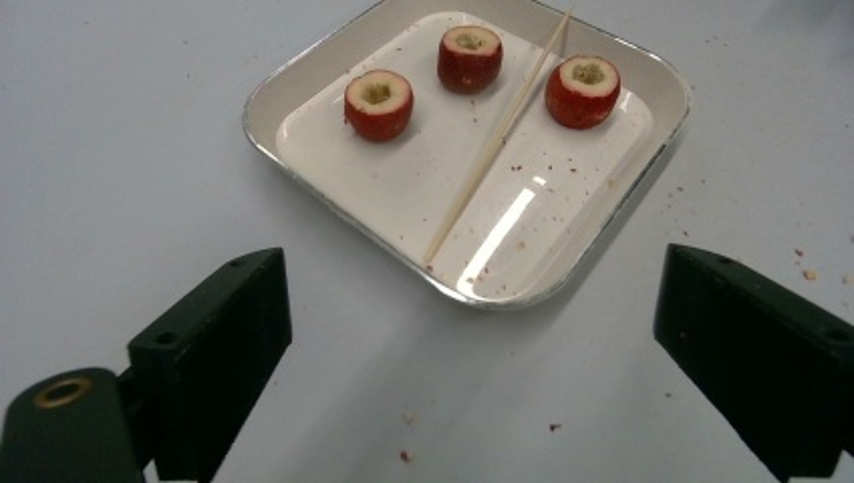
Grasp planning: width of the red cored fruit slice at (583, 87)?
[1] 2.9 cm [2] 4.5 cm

1

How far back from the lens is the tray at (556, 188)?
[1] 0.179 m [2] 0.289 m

1

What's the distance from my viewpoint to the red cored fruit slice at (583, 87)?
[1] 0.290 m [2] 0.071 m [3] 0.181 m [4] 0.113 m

3

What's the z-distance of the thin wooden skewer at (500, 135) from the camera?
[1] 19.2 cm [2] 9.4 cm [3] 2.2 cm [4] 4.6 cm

1

